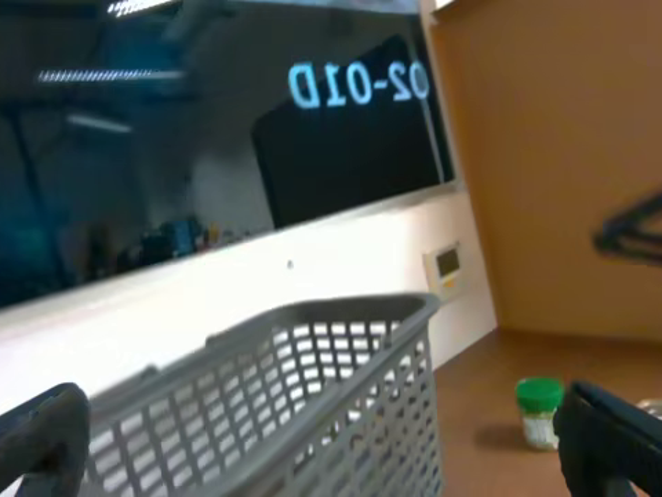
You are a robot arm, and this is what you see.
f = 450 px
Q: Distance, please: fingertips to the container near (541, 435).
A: 42 millimeters.
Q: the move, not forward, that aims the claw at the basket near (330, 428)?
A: Left: 7 millimeters and down: 215 millimeters.
